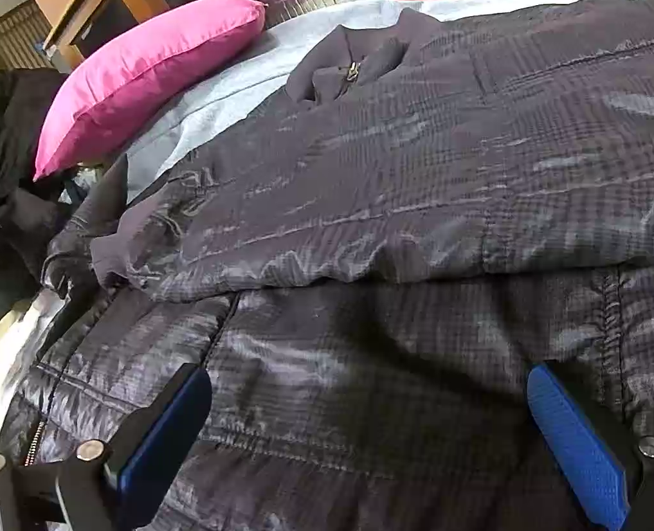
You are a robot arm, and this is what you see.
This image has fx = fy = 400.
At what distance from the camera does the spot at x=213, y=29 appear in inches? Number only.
17

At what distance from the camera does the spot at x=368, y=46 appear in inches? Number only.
14

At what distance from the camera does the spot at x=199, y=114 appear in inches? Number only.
19

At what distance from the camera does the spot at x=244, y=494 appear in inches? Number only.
5

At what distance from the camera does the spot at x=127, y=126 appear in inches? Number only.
20

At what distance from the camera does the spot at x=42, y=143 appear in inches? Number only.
18

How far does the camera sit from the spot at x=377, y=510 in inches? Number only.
4

